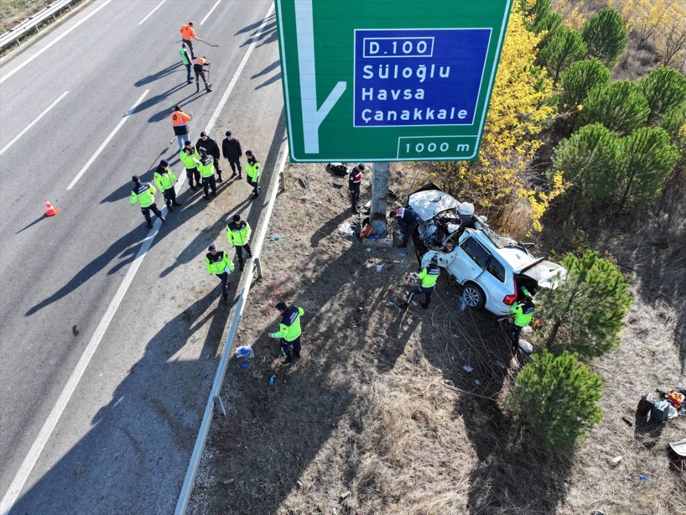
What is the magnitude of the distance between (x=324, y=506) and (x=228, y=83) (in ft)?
54.0

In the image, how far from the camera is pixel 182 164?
14.7m

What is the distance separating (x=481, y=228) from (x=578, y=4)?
28.3 m

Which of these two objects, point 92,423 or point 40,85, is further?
point 40,85

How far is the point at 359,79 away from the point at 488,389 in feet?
24.8

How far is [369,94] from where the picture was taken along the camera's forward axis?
8.91 m

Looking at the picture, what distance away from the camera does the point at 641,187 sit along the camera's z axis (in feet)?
48.1

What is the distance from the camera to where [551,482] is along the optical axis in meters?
8.88

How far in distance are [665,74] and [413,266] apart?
13.6 metres

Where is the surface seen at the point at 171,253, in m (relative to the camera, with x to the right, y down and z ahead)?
(-4.66, -0.10, 11.84)

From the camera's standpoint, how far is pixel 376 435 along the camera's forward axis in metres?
8.69

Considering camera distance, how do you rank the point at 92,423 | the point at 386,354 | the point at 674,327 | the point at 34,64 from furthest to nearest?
the point at 34,64
the point at 674,327
the point at 386,354
the point at 92,423

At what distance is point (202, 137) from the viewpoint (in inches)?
513

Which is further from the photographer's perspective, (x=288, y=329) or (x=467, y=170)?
(x=467, y=170)

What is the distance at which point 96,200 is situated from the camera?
43.7ft

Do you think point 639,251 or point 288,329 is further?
point 639,251

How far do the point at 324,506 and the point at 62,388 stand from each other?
5921mm

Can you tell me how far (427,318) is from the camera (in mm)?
11334

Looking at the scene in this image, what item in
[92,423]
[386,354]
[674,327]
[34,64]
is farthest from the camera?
[34,64]

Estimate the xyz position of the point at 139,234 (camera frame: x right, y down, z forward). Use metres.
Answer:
(-5.77, -0.65, 12.36)

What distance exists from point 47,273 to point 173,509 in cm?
732

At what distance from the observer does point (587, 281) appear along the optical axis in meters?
9.59

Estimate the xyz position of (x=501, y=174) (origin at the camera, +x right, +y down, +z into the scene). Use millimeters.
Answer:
(4988, -2615, 13699)
